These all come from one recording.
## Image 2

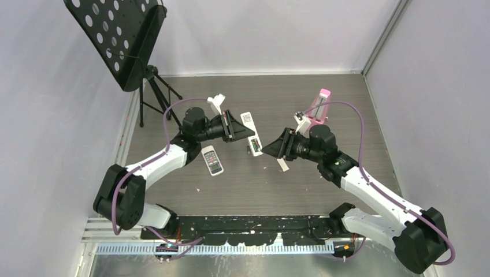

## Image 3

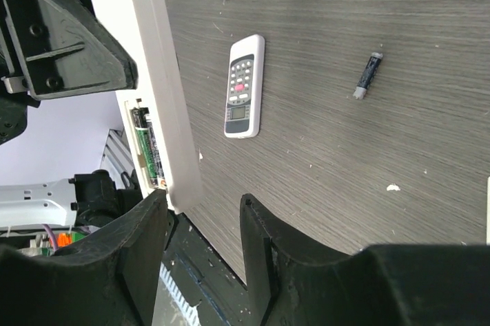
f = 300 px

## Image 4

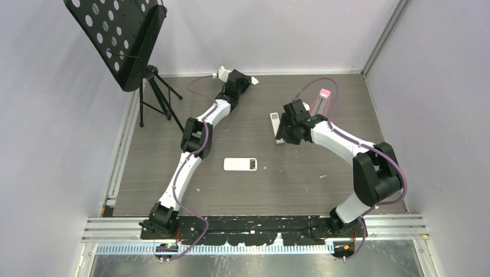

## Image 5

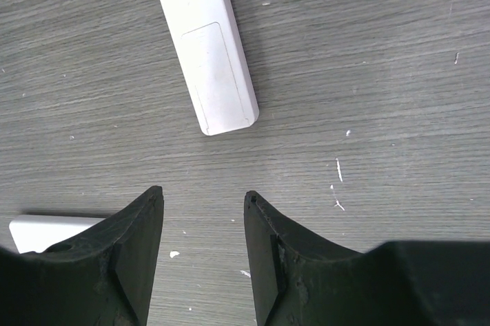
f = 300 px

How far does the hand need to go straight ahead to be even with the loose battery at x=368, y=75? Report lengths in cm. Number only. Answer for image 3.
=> 15.2
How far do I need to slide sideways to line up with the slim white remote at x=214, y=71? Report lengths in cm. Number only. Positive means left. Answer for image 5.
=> -0.6
